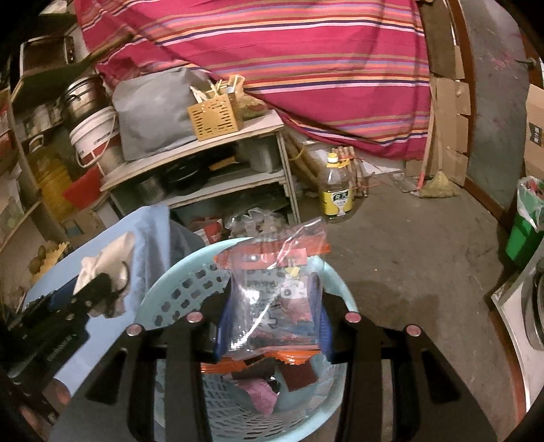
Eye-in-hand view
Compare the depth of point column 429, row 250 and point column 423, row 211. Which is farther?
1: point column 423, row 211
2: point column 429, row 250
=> 1: point column 423, row 211
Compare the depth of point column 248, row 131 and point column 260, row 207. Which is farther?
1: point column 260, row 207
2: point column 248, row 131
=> 1: point column 260, row 207
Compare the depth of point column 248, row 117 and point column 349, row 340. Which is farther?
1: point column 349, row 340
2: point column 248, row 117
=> 2: point column 248, row 117
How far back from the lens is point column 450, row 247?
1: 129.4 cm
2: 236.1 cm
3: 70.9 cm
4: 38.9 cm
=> 3: 70.9 cm
